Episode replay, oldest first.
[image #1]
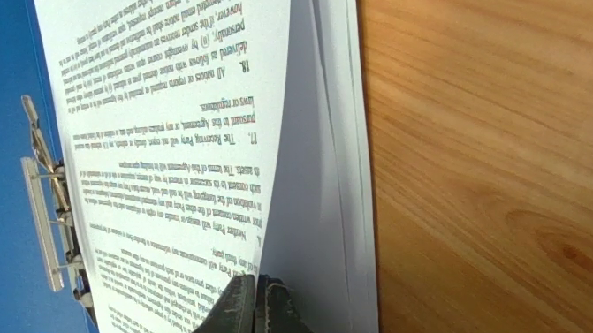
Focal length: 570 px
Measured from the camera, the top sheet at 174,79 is seventeen centimetres away.
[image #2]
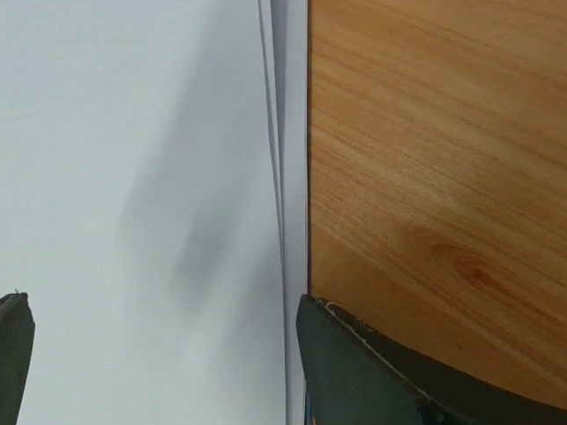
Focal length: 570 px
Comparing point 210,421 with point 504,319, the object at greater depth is point 210,421.
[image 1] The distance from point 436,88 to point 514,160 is two centimetres.
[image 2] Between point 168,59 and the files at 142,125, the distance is two centimetres.
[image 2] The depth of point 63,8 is nineteen centimetres.
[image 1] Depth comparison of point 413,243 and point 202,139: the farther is point 202,139.
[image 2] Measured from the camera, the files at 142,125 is eighteen centimetres away.
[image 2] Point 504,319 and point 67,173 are fifteen centimetres apart.
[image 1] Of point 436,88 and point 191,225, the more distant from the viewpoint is point 191,225.
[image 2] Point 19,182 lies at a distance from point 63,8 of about seven centimetres.
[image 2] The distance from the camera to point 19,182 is twenty-one centimetres.
